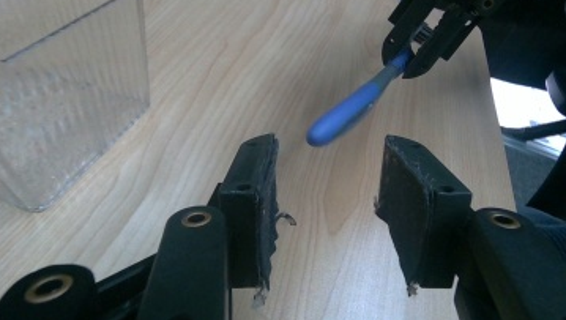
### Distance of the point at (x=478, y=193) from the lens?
approx. 24.1 cm

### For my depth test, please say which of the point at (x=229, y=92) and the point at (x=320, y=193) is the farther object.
the point at (x=229, y=92)

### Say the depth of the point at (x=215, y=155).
approx. 22.4 cm

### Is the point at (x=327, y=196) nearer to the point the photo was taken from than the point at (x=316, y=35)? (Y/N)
Y

